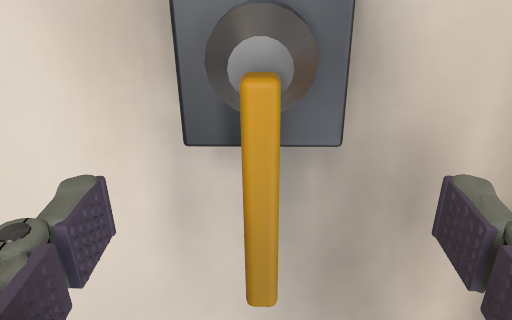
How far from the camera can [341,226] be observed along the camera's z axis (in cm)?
22.9

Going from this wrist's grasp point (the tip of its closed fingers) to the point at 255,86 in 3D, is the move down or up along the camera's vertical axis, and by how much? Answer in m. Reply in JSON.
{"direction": "up", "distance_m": 0.035}

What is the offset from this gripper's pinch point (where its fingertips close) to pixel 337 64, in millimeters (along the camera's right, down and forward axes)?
(22, -46, 3)

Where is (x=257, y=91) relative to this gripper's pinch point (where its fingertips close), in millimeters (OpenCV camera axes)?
(-5, -34, -19)

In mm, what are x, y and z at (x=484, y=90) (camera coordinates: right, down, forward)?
(103, -31, 191)

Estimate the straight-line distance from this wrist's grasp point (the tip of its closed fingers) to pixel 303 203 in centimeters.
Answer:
8.6

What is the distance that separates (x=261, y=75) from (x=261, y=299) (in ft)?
0.277

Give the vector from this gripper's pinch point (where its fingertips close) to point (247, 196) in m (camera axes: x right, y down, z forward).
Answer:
(-0.008, -0.002, -0.002)

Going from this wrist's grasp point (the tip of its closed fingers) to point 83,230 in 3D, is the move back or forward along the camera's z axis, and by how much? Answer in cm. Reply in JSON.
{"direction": "back", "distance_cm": 2.0}

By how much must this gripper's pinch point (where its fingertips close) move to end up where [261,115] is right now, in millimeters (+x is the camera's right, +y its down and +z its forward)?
(-4, -27, -16)

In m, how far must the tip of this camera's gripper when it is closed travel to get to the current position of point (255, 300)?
0.043

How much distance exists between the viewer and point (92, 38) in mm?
186

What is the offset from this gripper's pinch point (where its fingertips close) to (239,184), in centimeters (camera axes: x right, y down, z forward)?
(-1.4, -0.2, 7.9)

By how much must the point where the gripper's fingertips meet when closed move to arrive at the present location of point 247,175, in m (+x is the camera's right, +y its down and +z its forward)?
(-0.008, -0.009, -0.006)

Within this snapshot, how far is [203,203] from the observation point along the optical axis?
22.5 cm

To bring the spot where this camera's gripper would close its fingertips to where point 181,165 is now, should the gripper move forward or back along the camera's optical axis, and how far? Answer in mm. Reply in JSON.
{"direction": "forward", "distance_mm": 75}

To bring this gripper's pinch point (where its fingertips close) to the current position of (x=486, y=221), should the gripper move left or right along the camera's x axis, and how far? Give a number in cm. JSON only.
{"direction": "right", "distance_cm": 5.5}

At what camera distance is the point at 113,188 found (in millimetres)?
222

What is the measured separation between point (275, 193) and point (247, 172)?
12 mm
